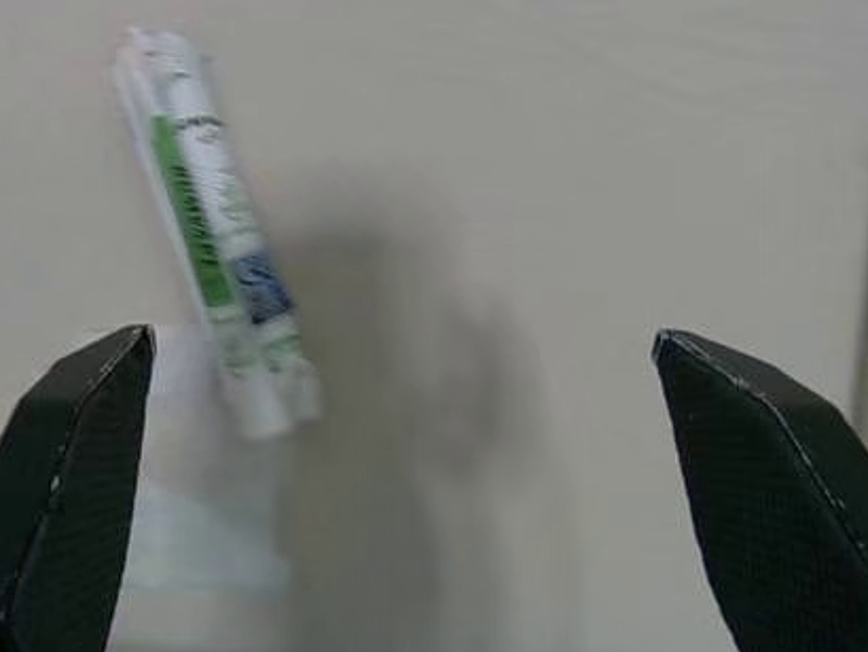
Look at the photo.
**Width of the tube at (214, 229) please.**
About 0.028 m across.

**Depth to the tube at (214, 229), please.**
Close to 0.269 m.

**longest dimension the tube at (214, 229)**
It's about 0.146 m long.

